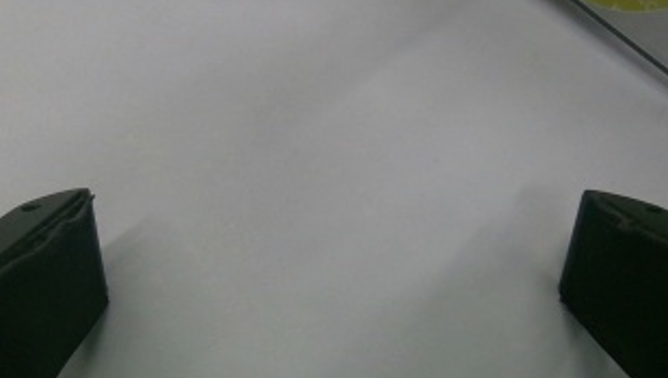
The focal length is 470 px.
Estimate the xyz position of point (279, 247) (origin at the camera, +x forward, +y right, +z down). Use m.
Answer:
(0.099, -0.012, 0.013)

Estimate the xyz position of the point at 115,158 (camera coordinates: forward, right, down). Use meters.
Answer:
(0.106, -0.051, -0.007)

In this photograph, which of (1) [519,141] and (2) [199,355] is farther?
(1) [519,141]

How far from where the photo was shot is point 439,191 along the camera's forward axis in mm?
108

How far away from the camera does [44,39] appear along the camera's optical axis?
11.9cm

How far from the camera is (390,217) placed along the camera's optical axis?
104 millimetres

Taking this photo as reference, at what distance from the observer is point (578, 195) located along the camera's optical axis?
0.360 feet

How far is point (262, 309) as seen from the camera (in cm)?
9.3

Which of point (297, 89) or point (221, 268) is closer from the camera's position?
point (221, 268)

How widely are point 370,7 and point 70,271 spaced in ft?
0.33

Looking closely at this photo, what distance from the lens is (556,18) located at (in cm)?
13.3

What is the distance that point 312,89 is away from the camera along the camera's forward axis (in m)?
0.12

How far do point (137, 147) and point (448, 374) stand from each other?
0.08 metres

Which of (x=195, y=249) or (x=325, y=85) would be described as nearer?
(x=195, y=249)

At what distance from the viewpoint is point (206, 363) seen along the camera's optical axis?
0.289ft

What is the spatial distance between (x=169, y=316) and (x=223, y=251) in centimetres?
1.7

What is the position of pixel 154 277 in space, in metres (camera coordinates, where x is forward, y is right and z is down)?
(0.095, -0.037, 0.018)

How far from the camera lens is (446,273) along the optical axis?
100mm

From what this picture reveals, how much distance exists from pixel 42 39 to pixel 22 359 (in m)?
0.09

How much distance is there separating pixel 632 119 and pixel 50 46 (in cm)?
14.7

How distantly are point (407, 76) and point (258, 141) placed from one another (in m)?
0.04
